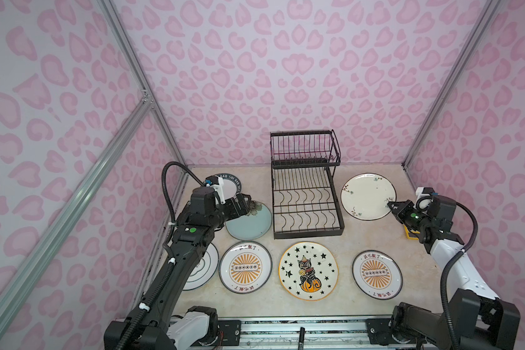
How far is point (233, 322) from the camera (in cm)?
76.8
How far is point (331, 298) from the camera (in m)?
0.816
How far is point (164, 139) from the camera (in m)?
1.087
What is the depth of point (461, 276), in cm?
47.0
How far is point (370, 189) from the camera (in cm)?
92.2
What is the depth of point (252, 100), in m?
0.991
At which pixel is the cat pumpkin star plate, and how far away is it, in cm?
(308, 271), 87.3 cm
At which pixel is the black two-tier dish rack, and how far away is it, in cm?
(306, 201), 106.3 cm
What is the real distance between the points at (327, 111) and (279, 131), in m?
0.236
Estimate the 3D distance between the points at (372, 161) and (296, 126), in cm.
47.3
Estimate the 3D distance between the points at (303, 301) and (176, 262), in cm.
49.5
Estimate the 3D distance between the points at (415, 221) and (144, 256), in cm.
101.0
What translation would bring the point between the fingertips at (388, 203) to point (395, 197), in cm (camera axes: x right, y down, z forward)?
2.2, -2.1, -0.3
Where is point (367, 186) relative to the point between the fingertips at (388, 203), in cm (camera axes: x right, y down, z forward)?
-5.1, -6.0, 7.7
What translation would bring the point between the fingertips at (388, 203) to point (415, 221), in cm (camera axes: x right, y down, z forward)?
2.1, 4.5, -13.6
